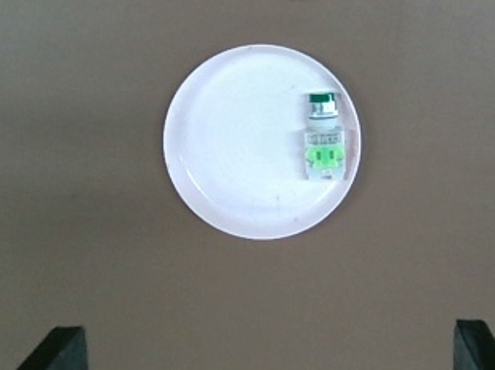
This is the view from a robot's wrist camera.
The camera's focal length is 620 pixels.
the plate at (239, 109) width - 18.5 cm
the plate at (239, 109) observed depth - 59.2 cm
